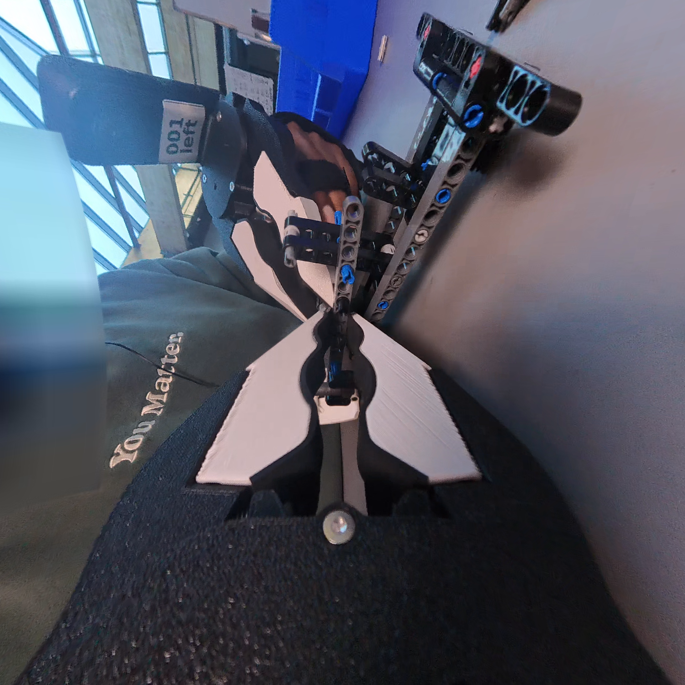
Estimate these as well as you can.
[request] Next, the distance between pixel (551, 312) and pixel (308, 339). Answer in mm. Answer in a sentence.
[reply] It comes to 77 millimetres.
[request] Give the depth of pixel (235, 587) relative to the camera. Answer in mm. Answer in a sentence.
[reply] That's 45 millimetres.
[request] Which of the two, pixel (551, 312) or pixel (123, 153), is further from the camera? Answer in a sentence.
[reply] Pixel (123, 153) is deeper.
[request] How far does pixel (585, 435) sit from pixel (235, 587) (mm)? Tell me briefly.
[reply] About 78 millimetres.
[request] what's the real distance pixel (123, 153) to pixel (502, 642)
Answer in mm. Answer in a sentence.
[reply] I get 254 millimetres.
